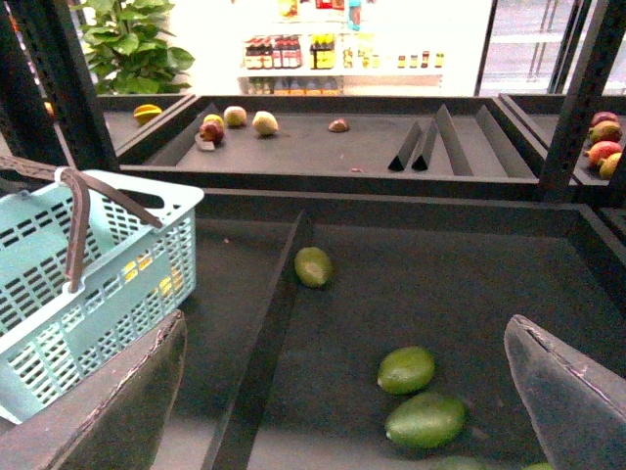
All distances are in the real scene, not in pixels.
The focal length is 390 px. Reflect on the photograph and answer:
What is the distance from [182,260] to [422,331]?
398 mm

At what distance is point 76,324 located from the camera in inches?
17.64

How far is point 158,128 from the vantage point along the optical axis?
1.324m

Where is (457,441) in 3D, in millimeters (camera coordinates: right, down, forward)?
(175, 245, 470)

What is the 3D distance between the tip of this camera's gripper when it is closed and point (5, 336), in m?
0.417

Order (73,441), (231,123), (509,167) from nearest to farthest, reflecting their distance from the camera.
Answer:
(73,441), (509,167), (231,123)

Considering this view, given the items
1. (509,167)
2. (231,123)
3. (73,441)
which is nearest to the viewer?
(73,441)

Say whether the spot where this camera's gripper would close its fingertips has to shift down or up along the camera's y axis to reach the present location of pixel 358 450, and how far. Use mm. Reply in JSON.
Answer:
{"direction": "down", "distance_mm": 232}

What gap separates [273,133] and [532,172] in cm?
84.8

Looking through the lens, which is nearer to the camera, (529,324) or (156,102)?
(529,324)

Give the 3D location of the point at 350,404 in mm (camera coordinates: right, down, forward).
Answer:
(50, 220, 518)

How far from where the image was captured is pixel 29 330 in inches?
14.91

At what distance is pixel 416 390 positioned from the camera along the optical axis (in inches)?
20.30

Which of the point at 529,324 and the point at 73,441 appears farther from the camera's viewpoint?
the point at 529,324

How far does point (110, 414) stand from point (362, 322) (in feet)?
1.939

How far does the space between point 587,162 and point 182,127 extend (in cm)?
132.5

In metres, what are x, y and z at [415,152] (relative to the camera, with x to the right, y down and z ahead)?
(0.321, -0.275, 1.223)

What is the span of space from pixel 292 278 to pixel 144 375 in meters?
0.631

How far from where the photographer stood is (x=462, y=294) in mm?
688

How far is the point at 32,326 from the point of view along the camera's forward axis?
384 millimetres

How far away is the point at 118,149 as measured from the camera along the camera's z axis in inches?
45.86

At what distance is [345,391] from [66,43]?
893 mm

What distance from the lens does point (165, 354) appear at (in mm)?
85

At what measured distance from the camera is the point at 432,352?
1.913 feet

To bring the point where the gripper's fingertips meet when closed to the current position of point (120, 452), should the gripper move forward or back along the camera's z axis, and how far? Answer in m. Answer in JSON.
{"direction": "back", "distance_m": 0.028}

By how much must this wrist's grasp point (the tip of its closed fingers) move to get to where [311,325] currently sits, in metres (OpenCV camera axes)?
(-0.011, 0.118, 0.536)

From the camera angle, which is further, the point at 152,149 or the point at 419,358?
the point at 152,149
